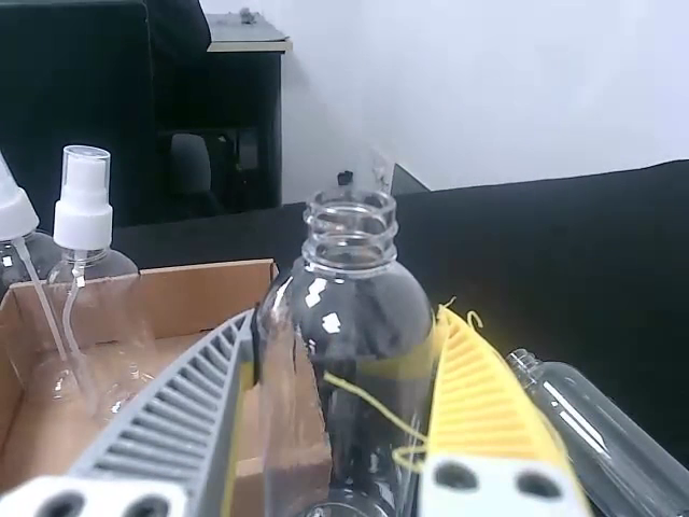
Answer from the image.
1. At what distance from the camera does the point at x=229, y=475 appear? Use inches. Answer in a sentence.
Relative to the camera, the point at x=229, y=475 sits at a depth of 3.6in.
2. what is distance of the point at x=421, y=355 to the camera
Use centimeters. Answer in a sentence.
The distance between the lens and the point at x=421, y=355 is 10.5cm.
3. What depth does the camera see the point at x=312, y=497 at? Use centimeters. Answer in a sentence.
The point at x=312, y=497 has a depth from the camera of 11.4cm.
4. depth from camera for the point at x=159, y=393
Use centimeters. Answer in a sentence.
The point at x=159, y=393 appears at a camera distance of 9.5cm.
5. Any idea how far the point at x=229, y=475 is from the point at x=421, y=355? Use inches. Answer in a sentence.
The Euclidean distance from the point at x=229, y=475 to the point at x=421, y=355 measures 1.8in.
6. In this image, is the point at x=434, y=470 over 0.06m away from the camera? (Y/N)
Y
